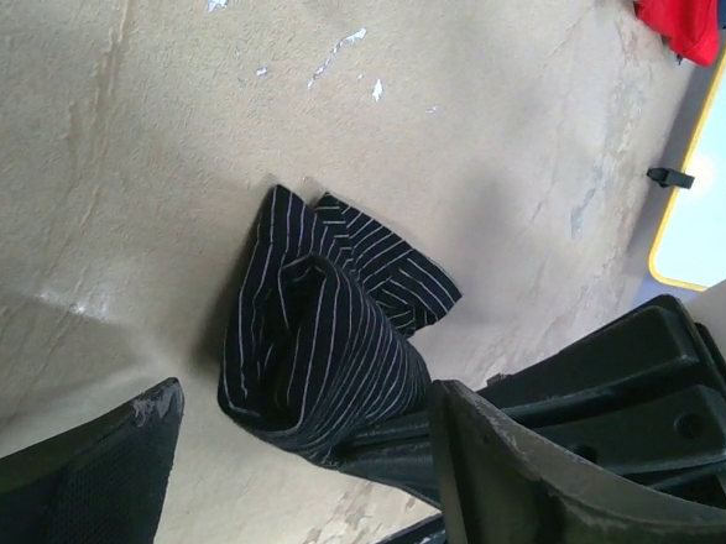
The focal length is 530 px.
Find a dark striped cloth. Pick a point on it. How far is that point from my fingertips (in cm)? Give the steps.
Where the fingertips would meet: at (316, 392), depth ≈ 14.8 cm
Dark striped cloth: at (323, 374), depth ≈ 16.6 cm
Ahead = object depth - fingertip depth = 16.6 - 14.8 = 1.8 cm
Right of the fingertips ≈ 0.1 cm
Down from the fingertips ≈ -0.2 cm
Total distance = √(ahead² + right² + down²) = √(1.8² + 0.1² + (-0.2)²) = 1.8 cm
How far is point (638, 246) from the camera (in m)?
0.59
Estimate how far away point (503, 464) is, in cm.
9.7
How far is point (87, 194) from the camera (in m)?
0.13
